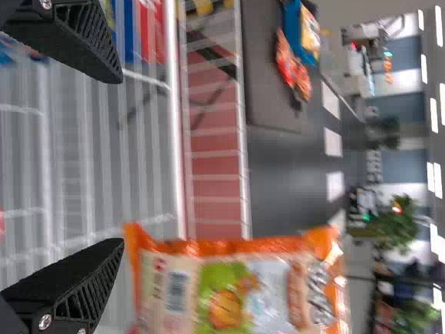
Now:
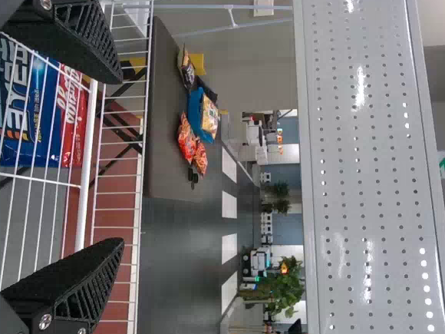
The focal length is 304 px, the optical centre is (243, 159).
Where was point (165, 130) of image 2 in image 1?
[261, 49]
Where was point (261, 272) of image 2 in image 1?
[369, 210]
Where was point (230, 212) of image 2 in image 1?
[334, 149]
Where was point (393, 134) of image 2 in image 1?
out of view
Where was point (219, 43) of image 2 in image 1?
out of view
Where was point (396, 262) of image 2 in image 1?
out of view
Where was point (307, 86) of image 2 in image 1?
out of view
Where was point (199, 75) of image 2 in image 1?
out of view
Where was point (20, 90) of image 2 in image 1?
out of view
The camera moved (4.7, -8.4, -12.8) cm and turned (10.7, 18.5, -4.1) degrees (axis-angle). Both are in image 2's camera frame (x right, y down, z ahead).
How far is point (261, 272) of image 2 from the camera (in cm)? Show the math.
In image 1: (369, 210)
Lens distortion: small
With the camera's turn undone = (369, 210) rotated by (-10.7, -18.5, 4.1) degrees = (262, 271)
Shift in x = 262 - 261 = 1 px, too small to triangulate
Depth by eye: about 835.8 cm
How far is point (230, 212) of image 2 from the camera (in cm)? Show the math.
In image 1: (334, 149)
Lens distortion: small
With the camera's turn undone = (334, 149) rotated by (-10.7, -18.5, 4.1) degrees = (232, 209)
Shift in y = 209 - 212 = -3 px, too small to triangulate
Depth by eye: about 685.0 cm
